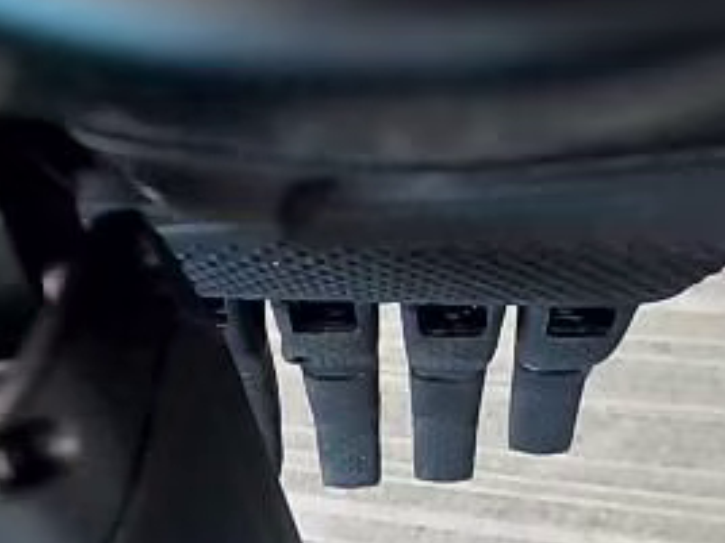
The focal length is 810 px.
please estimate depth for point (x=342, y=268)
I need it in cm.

7.9 cm

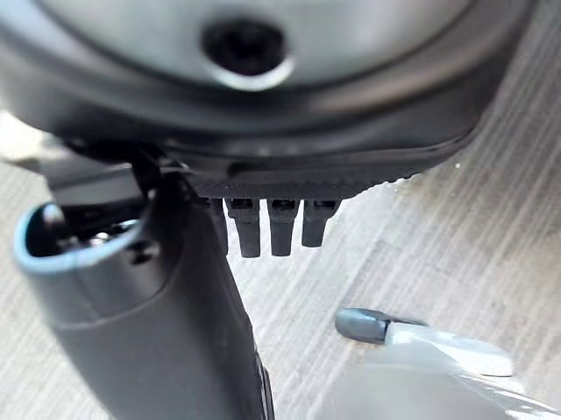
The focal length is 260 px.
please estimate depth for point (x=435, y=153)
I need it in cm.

6.6 cm

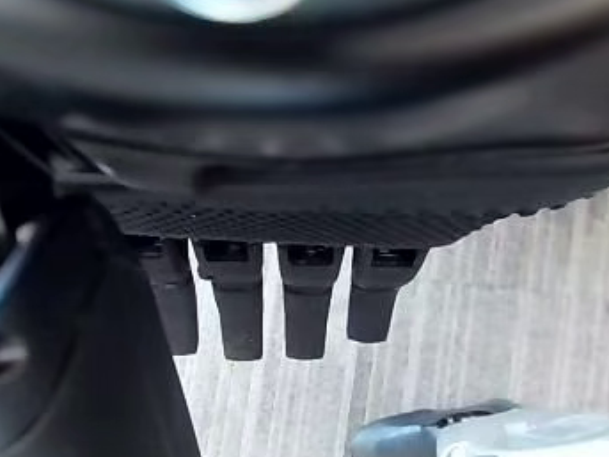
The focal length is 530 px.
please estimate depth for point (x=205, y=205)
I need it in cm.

7.4 cm

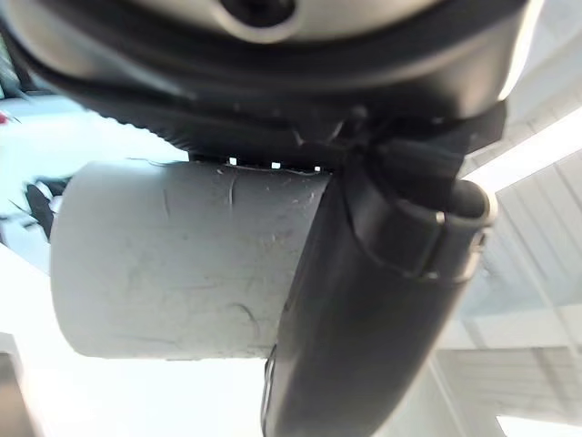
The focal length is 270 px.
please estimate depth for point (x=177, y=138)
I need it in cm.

7.0 cm

